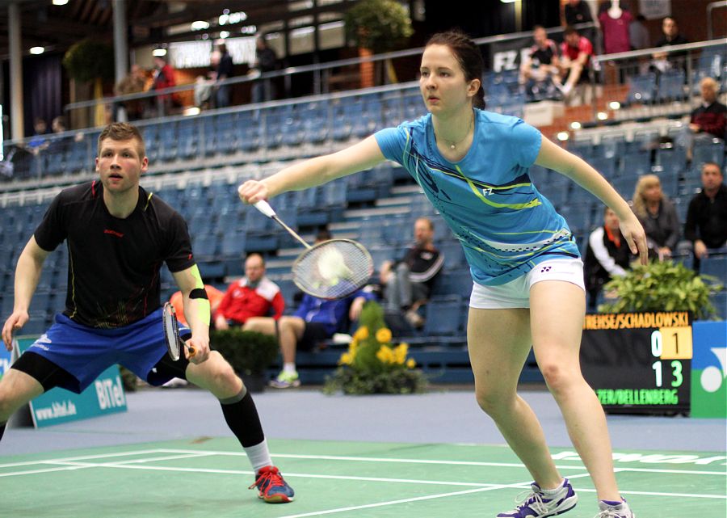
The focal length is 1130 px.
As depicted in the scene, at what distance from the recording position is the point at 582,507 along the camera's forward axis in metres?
5.37

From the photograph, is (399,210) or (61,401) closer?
(61,401)

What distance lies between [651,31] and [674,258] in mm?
11049

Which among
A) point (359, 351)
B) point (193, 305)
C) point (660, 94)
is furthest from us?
point (660, 94)

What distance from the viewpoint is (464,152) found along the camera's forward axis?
450cm

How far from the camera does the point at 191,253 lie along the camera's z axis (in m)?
5.83

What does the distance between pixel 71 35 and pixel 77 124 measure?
8495 mm

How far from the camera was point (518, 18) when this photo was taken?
2541 centimetres

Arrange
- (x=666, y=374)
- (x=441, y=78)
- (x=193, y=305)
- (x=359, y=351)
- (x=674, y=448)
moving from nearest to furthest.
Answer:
(x=441, y=78) < (x=193, y=305) < (x=674, y=448) < (x=666, y=374) < (x=359, y=351)

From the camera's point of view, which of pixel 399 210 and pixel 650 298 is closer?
pixel 650 298

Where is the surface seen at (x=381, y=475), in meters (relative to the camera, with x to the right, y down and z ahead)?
(0.11, 1.29, 6.73)

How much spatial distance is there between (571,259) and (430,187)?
640 millimetres

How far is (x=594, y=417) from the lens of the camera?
4.14m

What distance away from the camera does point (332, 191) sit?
721 inches

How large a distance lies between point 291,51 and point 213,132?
9.23 metres

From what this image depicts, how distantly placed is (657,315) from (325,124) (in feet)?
35.1

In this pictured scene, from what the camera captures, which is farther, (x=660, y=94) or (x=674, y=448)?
(x=660, y=94)

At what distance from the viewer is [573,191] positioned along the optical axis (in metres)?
14.5

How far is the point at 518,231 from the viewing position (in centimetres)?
452

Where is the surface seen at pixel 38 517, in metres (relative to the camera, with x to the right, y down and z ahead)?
(-1.57, 1.25, 5.46)

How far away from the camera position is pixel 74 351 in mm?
5770

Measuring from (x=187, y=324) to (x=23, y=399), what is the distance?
889mm

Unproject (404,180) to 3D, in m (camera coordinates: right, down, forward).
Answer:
(0.65, -1.24, 17.92)
